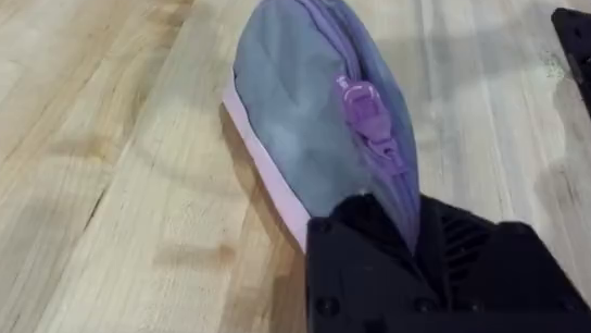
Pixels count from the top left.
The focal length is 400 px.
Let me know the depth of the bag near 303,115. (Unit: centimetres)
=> Approx. 22.7 cm
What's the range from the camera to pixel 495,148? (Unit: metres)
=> Approx. 0.323 m
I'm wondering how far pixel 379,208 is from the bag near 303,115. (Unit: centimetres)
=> Approx. 7.8 cm
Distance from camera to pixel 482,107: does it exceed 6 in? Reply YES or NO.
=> YES
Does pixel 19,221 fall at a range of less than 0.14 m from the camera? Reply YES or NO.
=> NO
